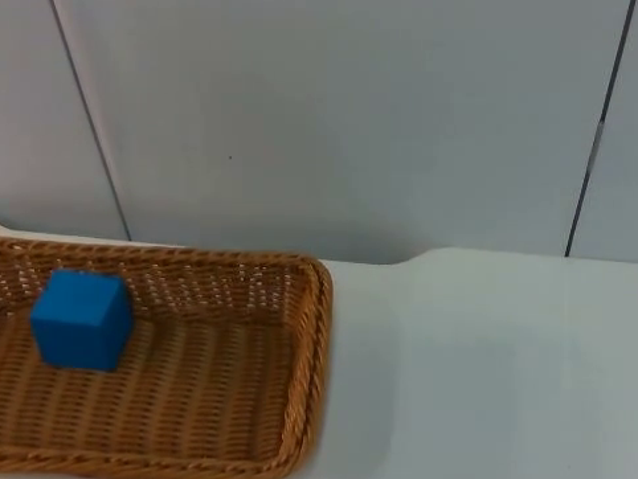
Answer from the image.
> The blue cube width in cm?
7.2 centimeters
> How far into the scene is the blue cube, counting from the camera in cm?
56.9 centimeters
> Give the 3D distance separating the blue cube @ (81, 318) and the basket @ (209, 400). I need it in cm.
10.5 centimeters
